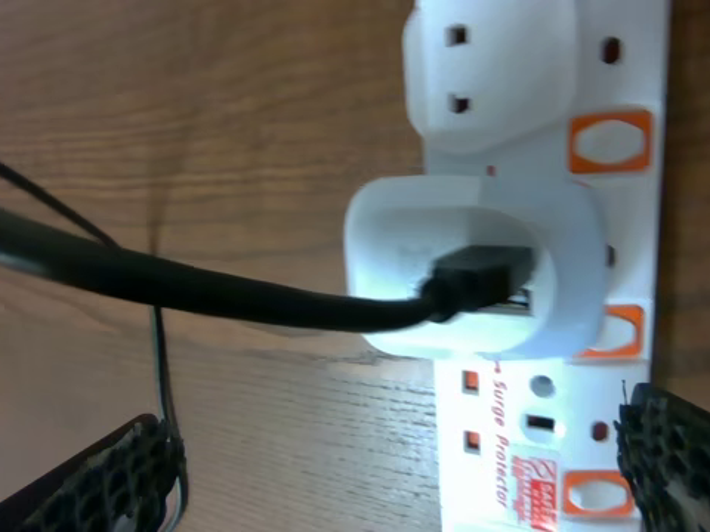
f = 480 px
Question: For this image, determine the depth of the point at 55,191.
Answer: Approx. 28.2 cm.

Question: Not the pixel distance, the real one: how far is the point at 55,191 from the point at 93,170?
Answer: Approx. 3.8 cm.

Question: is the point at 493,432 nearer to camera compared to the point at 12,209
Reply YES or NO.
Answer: YES.

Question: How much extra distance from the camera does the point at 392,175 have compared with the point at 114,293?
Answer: Approx. 13.3 cm.

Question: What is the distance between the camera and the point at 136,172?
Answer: Approx. 24.8 cm.

